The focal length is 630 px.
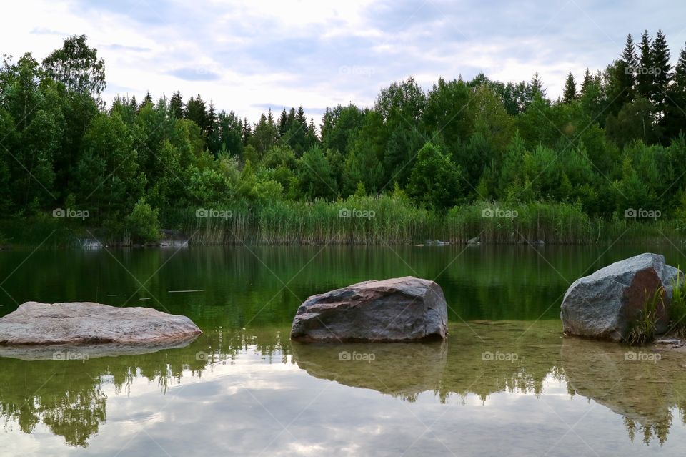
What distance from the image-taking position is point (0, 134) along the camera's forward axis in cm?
3212

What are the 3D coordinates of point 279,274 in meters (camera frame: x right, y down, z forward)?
(-1.68, 1.22, 16.66)

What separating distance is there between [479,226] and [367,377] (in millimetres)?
28991

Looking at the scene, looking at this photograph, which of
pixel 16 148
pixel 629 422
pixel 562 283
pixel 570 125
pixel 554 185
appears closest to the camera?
pixel 629 422

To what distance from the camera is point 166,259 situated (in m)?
23.6

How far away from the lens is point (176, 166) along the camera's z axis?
40812 millimetres

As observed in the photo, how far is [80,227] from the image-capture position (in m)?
34.0

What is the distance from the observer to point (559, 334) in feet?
27.1

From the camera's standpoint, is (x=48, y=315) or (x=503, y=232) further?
(x=503, y=232)

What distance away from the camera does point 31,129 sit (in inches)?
1289

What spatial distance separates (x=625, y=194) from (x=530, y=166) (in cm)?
655

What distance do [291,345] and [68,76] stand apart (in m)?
46.3

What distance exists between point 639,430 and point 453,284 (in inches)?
385

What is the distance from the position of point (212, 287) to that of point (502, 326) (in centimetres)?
727

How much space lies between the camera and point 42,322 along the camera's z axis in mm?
7879

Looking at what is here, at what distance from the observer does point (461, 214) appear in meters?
34.8

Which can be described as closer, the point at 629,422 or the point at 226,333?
the point at 629,422

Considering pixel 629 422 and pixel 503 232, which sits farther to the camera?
pixel 503 232

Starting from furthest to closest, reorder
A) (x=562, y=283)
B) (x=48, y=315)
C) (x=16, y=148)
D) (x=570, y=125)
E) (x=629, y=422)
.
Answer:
(x=570, y=125), (x=16, y=148), (x=562, y=283), (x=48, y=315), (x=629, y=422)

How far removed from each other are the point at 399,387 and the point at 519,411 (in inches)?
44.3

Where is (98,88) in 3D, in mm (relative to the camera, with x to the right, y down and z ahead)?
(-19115, -10971, 49094)

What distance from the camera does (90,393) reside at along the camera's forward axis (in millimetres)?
5273

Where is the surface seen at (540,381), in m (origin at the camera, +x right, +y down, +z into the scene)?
(1.81, 1.40, 5.73)
